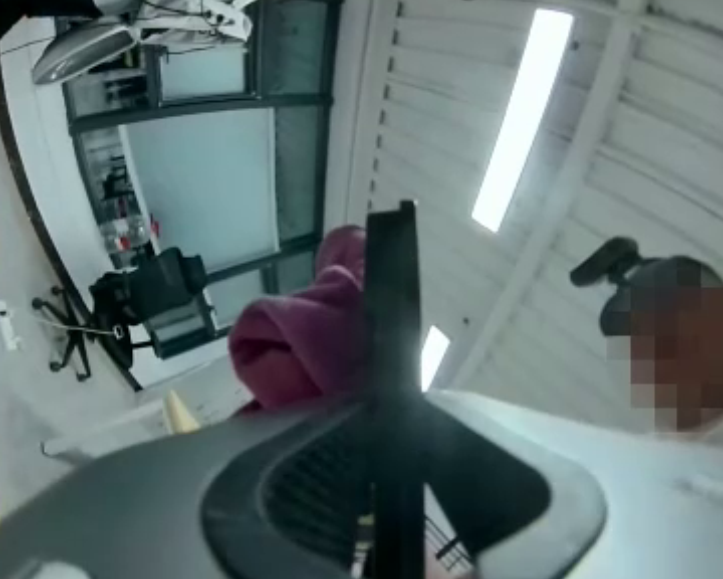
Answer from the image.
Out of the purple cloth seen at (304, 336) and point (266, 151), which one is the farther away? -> I think point (266, 151).
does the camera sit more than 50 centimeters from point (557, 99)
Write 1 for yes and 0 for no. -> 1
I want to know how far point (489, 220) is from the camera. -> That's 159 centimeters.
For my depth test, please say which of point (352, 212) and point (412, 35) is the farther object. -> That would be point (352, 212).
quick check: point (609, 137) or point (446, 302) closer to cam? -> Pretty sure it's point (609, 137).
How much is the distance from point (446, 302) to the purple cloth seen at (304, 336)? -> They're about 268 centimeters apart.
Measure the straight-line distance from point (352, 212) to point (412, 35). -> 181 centimeters
